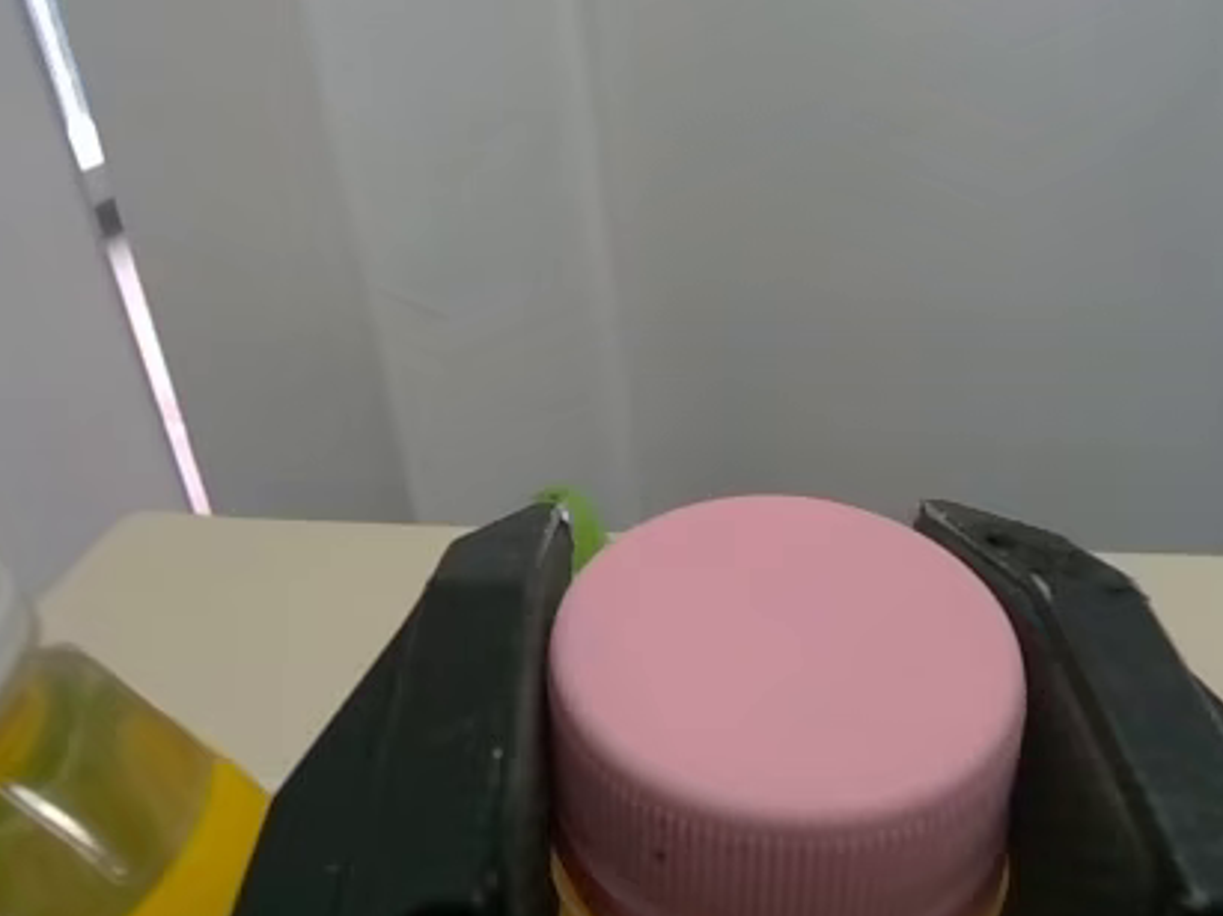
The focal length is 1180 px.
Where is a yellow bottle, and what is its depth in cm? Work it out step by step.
Pixel: (790, 685)
Opposite edges: (557, 817), (1004, 817)
Size in the image = 1004 − 557 = 447 px
True size ≈ 2.7 cm
Distance = focal length × true size / size in the image = 1180 × 2.7 / 447 = 7.1 cm
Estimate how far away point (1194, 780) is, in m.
0.062
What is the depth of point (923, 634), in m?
0.076
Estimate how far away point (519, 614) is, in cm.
7.7
